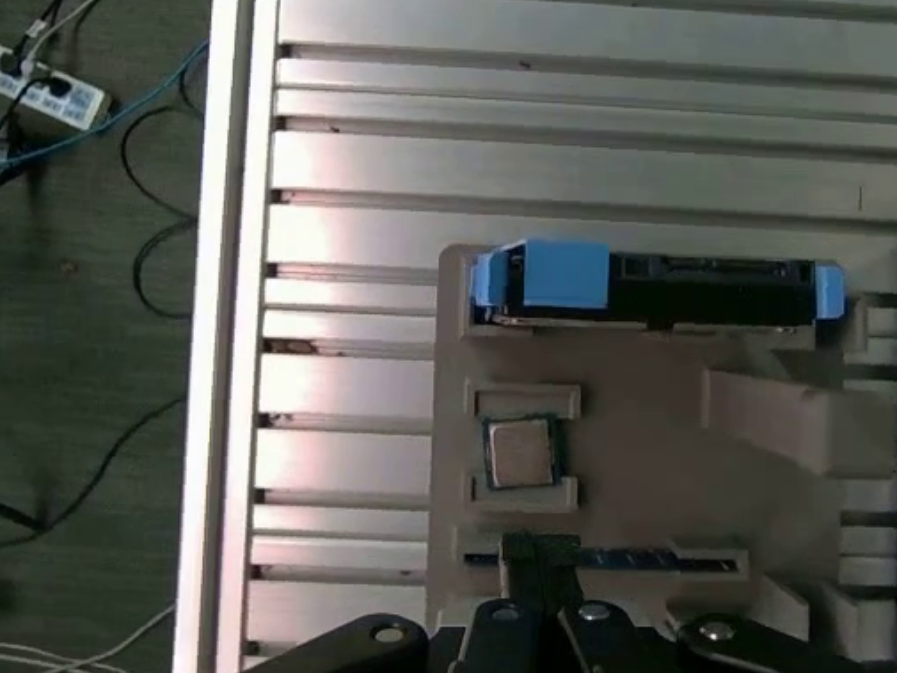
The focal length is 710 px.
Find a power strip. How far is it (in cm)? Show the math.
Location: (82, 107)
Edge pixels: (27, 107), (45, 66)
Span in the image = sqrt((45 - 27)^2 + (107 - 66)^2) = 45 px
True span: about 7.6 cm
Depth = focal length * true span / span in the image = 710 * 7.6 / 45 = 119.9 cm
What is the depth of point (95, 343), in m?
1.201
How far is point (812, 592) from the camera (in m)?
0.363
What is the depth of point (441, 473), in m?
0.366
